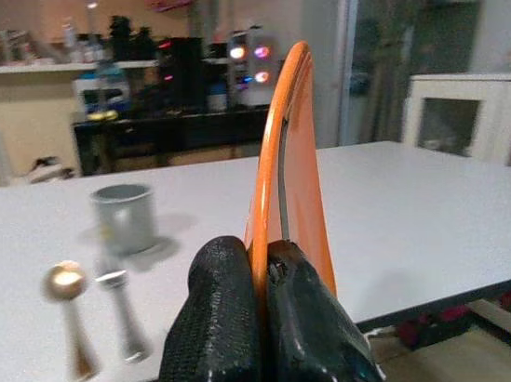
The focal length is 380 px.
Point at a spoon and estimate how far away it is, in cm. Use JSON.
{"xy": [64, 283], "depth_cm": 33.7}
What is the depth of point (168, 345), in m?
0.066
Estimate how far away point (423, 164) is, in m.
0.884
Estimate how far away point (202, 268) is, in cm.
7.8
